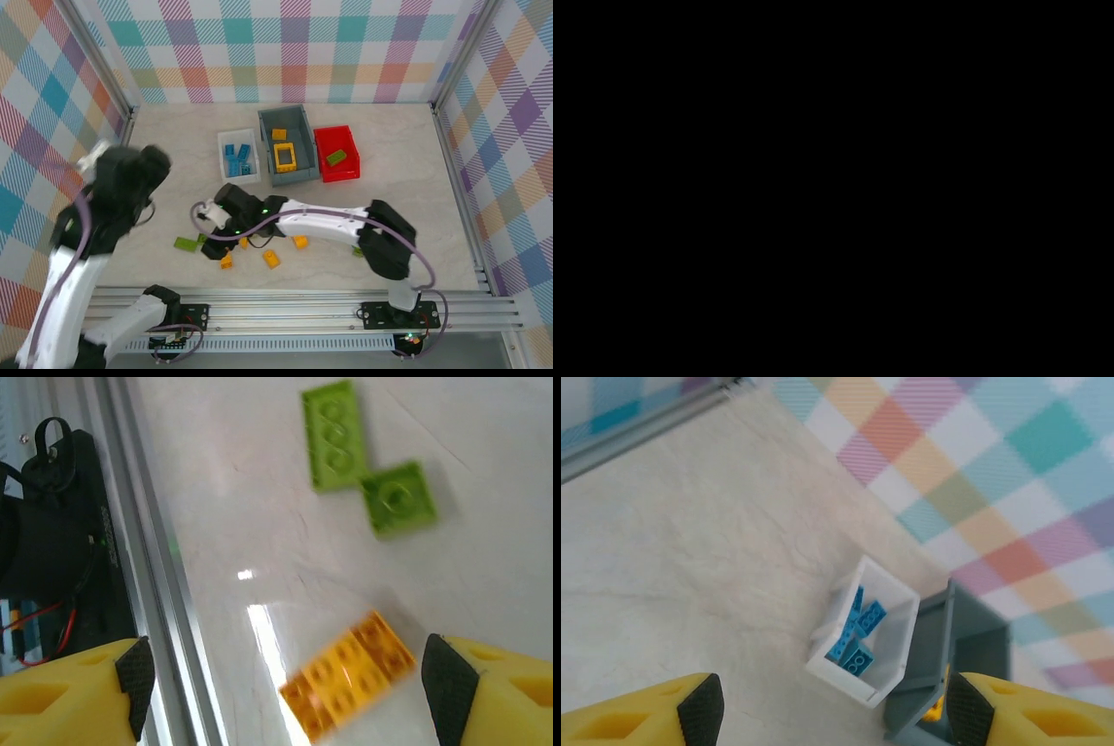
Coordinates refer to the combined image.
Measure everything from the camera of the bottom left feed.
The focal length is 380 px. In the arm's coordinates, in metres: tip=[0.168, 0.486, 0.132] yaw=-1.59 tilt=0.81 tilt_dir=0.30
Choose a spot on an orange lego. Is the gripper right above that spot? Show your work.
Orange lego: at (350, 673)
Going straight down, the gripper lands at: (351, 644)
Gap right in the image ≈ -0.002 m
Gap up in the image ≈ -0.013 m
Image right, in the arm's axes = (cos(yaw), sin(yaw)) = (cos(-1.59), sin(-1.59)) = (-0.019, -1.000)
Image up, in the arm's axes = (-sin(yaw), cos(yaw)) = (1.000, -0.019)
Move = gap right × image right + gap up × image up = -0.002 × (-0.019, -1.000) + (-0.013) × (1.000, -0.019) = (-0.013, 0.002) m
Goal = tip + move = (0.168, 0.486) + (-0.013, 0.002) = (0.155, 0.488) m
Distance to move = √((-0.013)² + 0.002²) = 0.013 m
Lined up (within 0.02 m)? 0.013 < 0.02, so yes
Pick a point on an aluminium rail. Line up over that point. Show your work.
Aluminium rail: at (140, 523)
Going straight down, the gripper lands at: (351, 644)
Gap right in the image ≈ -0.150 m
Gap up in the image ≈ 0.080 m
Image right, in the arm's axes = (cos(yaw), sin(yaw)) = (cos(-1.59), sin(-1.59)) = (-0.019, -1.000)
Image up, in the arm's axes = (-sin(yaw), cos(yaw)) = (1.000, -0.019)
Move = gap right × image right + gap up × image up = -0.150 × (-0.019, -1.000) + 0.080 × (1.000, -0.019) = (0.083, 0.148) m
Goal = tip + move = (0.168, 0.486) + (0.083, 0.148) = (0.251, 0.634) m
Distance to move = √(0.083² + 0.148²) = 0.170 m
Already lined up (within 0.02 m)? 0.170 ≥ 0.02, so no
